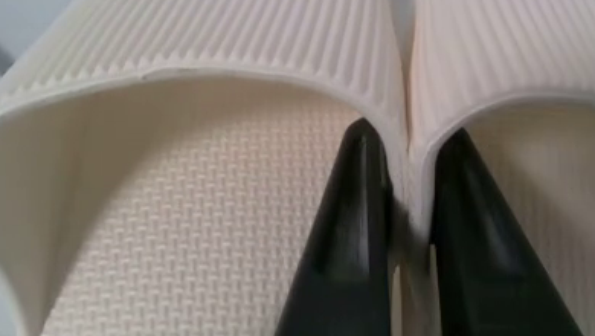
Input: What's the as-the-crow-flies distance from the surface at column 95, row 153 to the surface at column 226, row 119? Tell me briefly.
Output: approx 4.9 cm
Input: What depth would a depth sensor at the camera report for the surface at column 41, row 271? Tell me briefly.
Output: The camera is 18.7 cm from the surface at column 41, row 271.
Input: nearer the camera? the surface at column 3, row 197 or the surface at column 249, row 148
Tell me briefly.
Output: The closer one is the surface at column 3, row 197.
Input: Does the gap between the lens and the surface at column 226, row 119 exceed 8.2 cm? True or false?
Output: true
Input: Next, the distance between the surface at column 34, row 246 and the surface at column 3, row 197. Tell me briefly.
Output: 2.2 cm or so.
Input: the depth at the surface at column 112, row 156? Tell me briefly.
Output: Its depth is about 19.8 cm.
